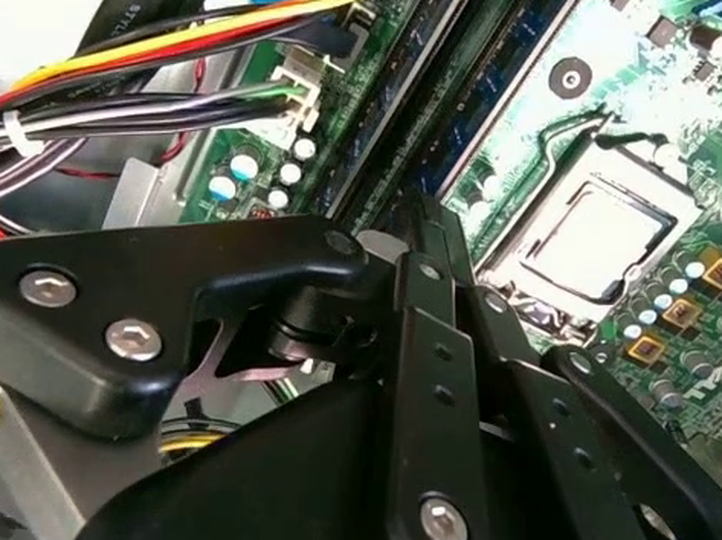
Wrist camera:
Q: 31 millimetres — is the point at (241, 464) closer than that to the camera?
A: no
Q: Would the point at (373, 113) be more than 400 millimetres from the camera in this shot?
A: no
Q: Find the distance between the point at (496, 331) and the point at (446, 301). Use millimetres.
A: 13
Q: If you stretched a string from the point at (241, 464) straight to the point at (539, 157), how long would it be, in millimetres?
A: 140
